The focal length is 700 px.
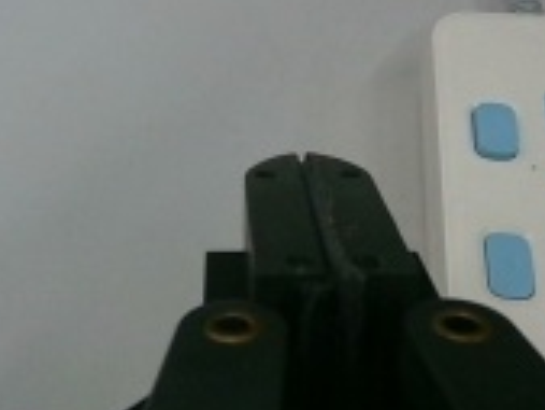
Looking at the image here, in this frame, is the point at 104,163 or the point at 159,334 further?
the point at 104,163

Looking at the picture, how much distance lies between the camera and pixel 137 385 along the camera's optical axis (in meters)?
0.197

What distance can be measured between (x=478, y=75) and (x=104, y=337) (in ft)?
0.449

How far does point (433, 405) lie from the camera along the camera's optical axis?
0.065 meters

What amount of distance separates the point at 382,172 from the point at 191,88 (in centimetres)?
7.6

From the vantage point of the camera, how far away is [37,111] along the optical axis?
24.9 cm

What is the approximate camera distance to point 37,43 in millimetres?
267

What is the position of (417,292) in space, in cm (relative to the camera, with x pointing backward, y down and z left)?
(-8.0, 1.0, -1.6)

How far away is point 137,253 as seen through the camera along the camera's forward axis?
21.9cm

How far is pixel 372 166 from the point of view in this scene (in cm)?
23.4

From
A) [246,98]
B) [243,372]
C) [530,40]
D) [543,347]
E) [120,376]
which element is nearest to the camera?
[243,372]

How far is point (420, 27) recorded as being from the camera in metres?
0.267

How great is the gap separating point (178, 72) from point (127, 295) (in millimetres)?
90

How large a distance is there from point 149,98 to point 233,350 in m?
0.194

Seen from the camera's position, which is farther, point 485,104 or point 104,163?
point 104,163

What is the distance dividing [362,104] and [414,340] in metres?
0.184

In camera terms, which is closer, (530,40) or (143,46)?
(530,40)

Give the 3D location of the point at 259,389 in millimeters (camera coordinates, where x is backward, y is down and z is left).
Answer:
(-64, 16, 1)

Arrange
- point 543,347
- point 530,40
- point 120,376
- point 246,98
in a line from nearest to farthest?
point 543,347 < point 120,376 < point 530,40 < point 246,98

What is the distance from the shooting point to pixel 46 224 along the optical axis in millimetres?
224

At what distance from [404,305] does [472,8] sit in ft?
0.723

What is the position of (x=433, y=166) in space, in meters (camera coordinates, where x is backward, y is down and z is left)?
(-0.209, -0.012, -0.047)

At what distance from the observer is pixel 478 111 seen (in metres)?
0.206
